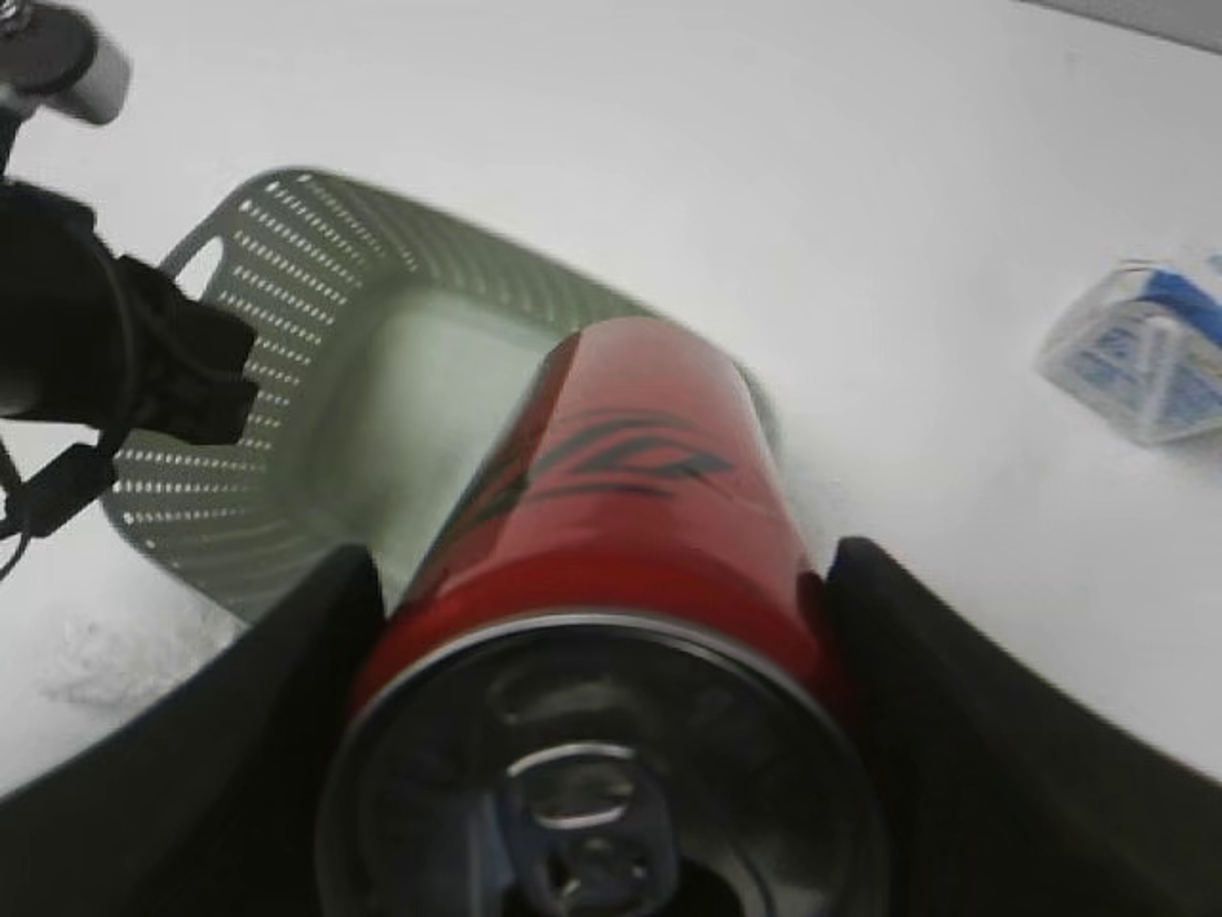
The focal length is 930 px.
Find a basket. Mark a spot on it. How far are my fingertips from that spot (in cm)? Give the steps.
Where the fingertips would meet: at (606, 620), depth ≈ 12.1 cm
Basket: at (405, 323), depth ≈ 44.9 cm
Forward = object depth − fingertip depth = 44.9 − 12.1 = 32.8 cm
Right of the fingertips ≈ -9.9 cm
Down from the fingertips ≈ -7.3 cm
Total distance = √(forward² + right² + down²) = √(32.8² + (-9.9)² + (-7.3)²) = 35.0 cm
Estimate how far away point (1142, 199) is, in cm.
43.7
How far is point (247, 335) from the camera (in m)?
0.370
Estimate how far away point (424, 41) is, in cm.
48.5
